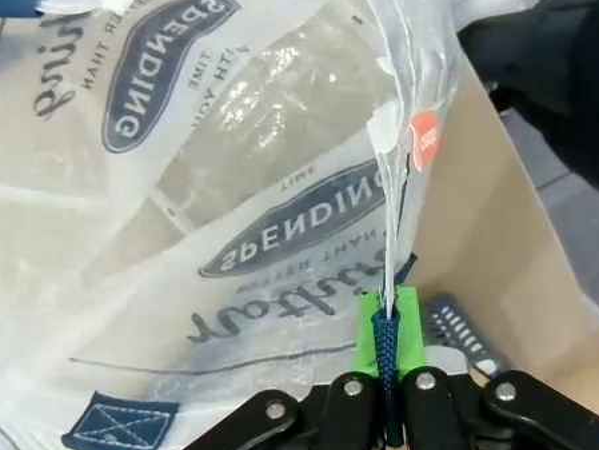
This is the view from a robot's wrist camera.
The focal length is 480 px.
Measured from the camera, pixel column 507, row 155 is 15.5 in away.
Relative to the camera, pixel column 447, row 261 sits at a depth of 16.7 in.
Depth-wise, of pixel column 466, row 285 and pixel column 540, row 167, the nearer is pixel column 466, row 285.
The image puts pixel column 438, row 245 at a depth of 16.5 in.
